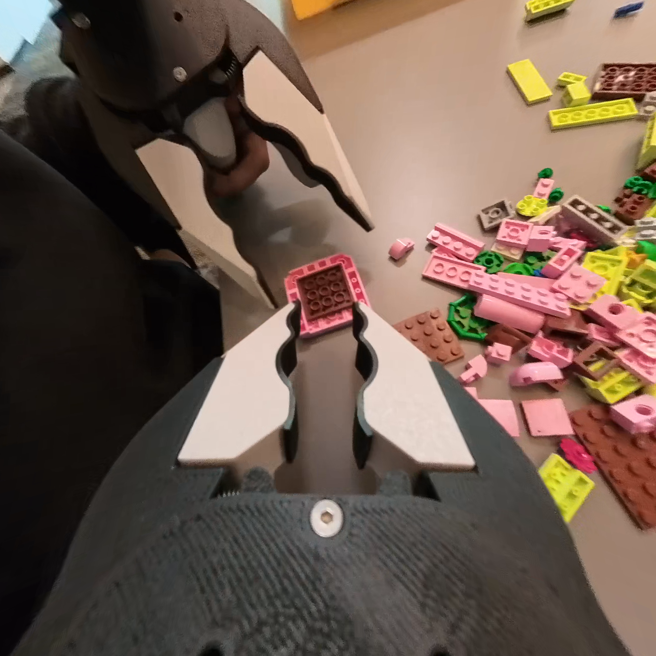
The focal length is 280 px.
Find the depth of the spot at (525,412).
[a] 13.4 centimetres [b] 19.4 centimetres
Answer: a
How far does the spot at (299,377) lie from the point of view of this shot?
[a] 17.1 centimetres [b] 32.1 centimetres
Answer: a
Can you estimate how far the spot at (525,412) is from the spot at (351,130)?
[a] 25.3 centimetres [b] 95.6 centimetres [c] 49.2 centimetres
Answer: a
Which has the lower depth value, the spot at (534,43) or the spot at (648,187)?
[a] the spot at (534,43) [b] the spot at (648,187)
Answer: b
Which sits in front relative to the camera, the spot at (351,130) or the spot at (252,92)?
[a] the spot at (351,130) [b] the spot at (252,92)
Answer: b
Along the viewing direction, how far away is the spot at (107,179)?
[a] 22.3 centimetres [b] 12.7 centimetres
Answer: a
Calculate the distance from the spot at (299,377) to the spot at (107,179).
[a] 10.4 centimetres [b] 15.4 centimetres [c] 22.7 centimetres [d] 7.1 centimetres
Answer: c
